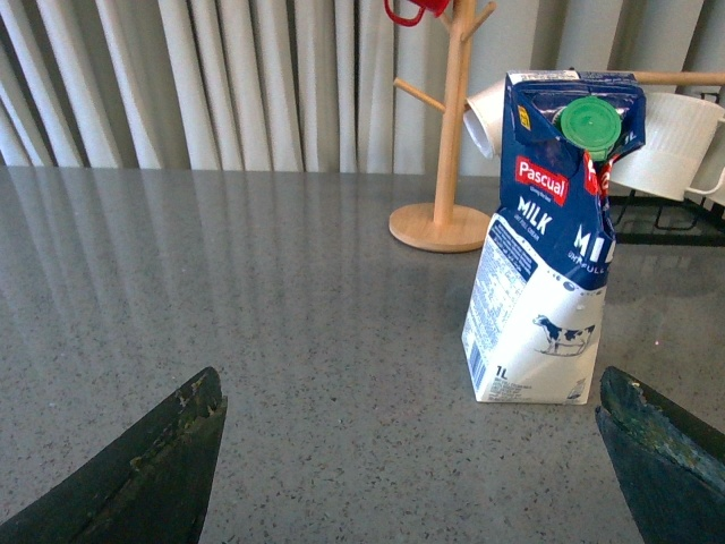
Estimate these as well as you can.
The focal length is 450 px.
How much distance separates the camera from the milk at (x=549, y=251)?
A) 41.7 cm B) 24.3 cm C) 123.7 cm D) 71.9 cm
B

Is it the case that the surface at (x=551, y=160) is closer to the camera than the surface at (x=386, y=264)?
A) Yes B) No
A

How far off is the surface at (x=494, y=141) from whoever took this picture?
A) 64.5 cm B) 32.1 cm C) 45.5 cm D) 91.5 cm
C

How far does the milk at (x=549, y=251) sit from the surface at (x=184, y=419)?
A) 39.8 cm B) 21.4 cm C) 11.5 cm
B

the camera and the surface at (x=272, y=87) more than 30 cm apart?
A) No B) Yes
B

